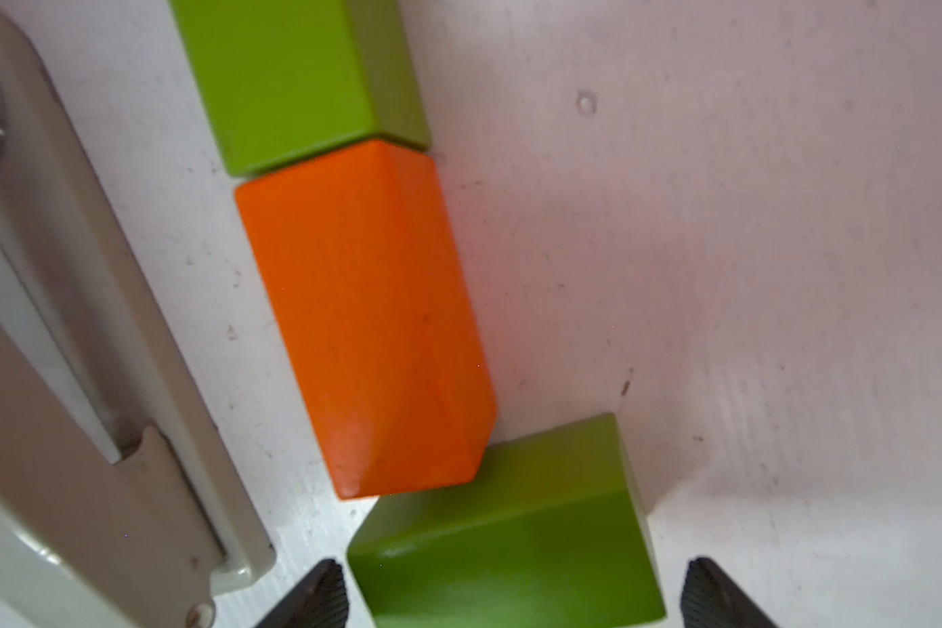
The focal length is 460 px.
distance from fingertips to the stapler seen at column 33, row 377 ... 11.0 centimetres
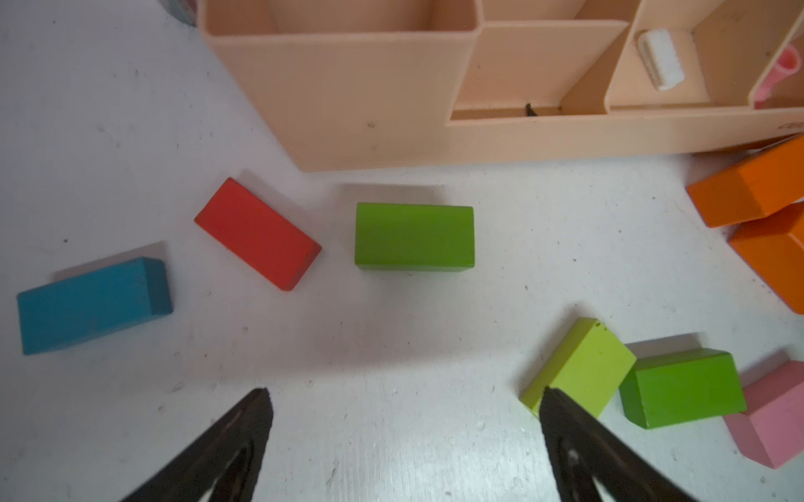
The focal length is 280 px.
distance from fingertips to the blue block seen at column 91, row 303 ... 16.3 centimetres
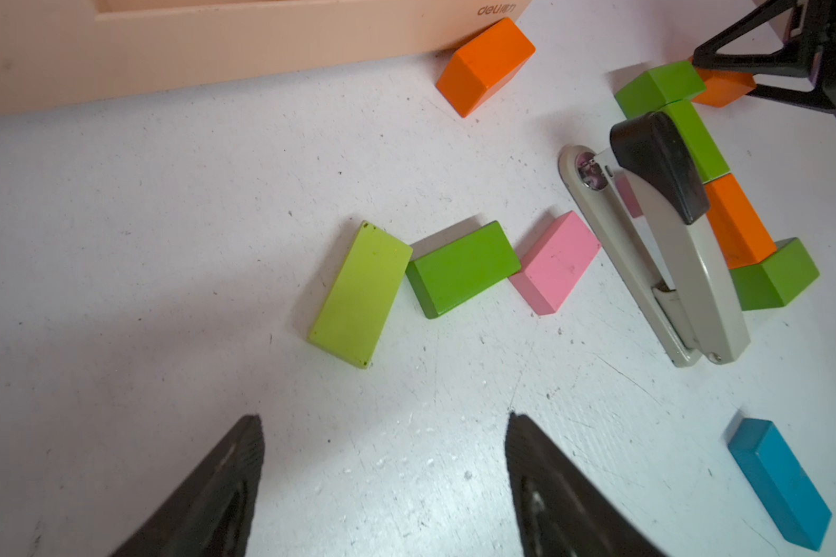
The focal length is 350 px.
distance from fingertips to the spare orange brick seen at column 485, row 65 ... 19.9 centimetres
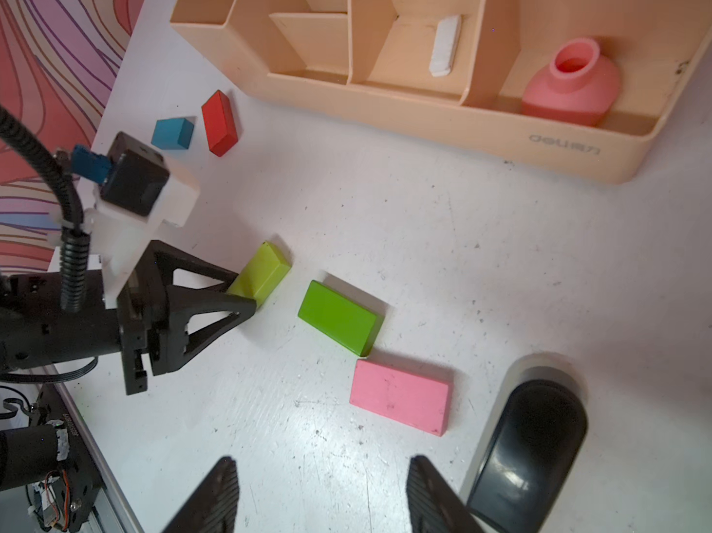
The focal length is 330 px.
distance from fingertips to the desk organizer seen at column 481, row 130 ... 18.2 centimetres
